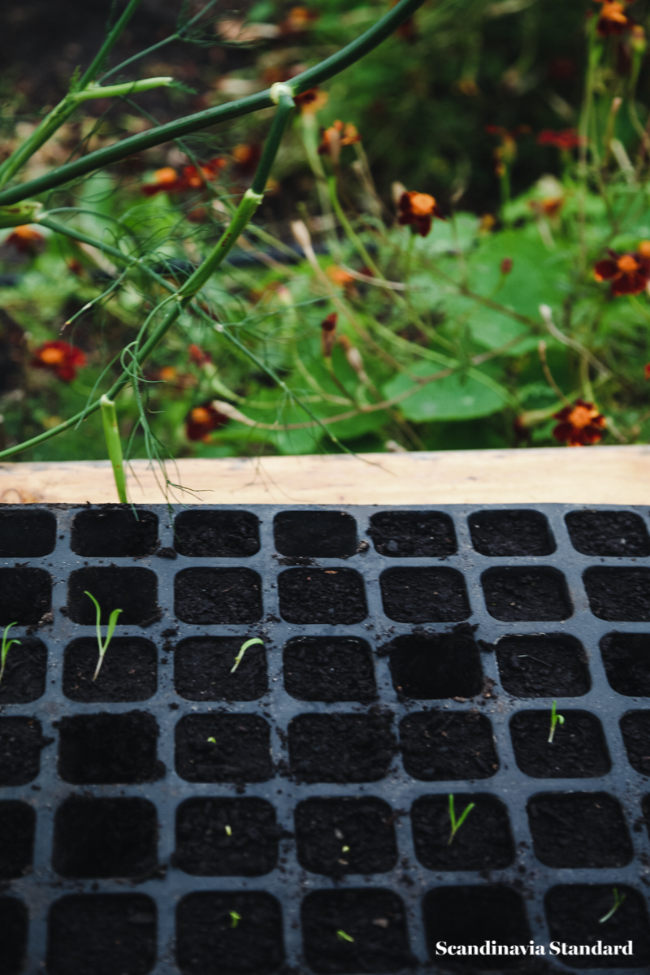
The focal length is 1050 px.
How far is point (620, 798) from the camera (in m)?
0.388
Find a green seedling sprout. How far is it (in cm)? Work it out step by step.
Pixel: (108, 630)
Edge pixels: (93, 595), (96, 679)
Size in the image = sqrt((96 - 93)**2 + (679 - 595)**2) = 84 px
Actual size ~ 3.2 cm
Depth = focal length * actual size / size in the image = 1050 * 3.2 / 84 = 40.0 cm
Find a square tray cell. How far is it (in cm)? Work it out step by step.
Pixel: (341, 747)
Edge pixels: (288, 749), (396, 745)
Size in the image = sqrt((396 - 288)**2 + (749 - 745)**2) = 108 px
Actual size ~ 4.0 cm
Depth = focal length * actual size / size in the image = 1050 * 4.0 / 108 = 38.9 cm
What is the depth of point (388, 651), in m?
0.417
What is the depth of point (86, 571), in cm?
42.8
